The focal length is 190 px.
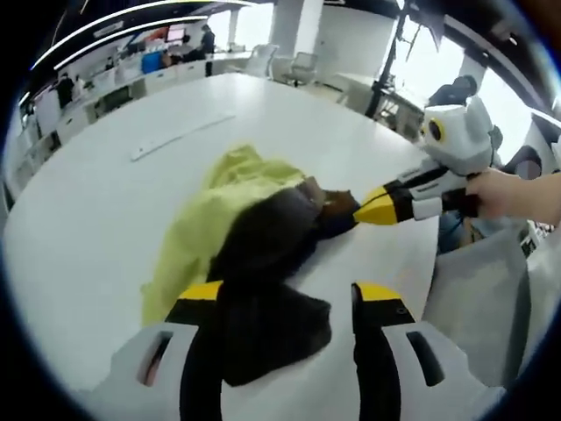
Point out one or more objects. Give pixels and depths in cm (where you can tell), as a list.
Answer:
- white counter (96, 203)
- dark garment (263, 263): 15.0 cm
- yellow-green cloth (197, 224): 16.4 cm

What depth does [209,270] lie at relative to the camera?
5.96 inches

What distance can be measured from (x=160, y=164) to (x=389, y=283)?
0.433m

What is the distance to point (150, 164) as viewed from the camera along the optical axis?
28.7 cm

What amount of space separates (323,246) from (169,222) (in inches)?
8.36

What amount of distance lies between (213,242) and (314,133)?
376 mm

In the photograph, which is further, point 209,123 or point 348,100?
point 348,100

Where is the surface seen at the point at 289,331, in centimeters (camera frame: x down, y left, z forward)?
(11.1, -0.1, 13.7)

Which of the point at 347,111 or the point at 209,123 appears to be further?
the point at 347,111

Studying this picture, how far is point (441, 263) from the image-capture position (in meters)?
0.236

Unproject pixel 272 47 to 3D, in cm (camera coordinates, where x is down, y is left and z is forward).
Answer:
(-193.9, 20.1, 167.9)

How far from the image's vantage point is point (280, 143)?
384mm

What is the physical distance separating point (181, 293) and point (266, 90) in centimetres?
76.3

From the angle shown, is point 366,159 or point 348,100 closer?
point 366,159

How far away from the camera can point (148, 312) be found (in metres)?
0.112

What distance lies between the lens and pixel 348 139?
0.458m

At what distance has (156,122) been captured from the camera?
0.402 m

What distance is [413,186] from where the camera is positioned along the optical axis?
0.171m
